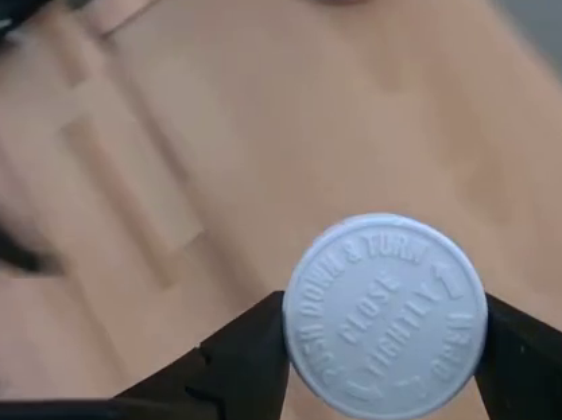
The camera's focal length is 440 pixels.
Before I do anything, I need to know how wide the cap located at (x=384, y=315) is. Tell me briefly.
I'd estimate 4.2 cm.
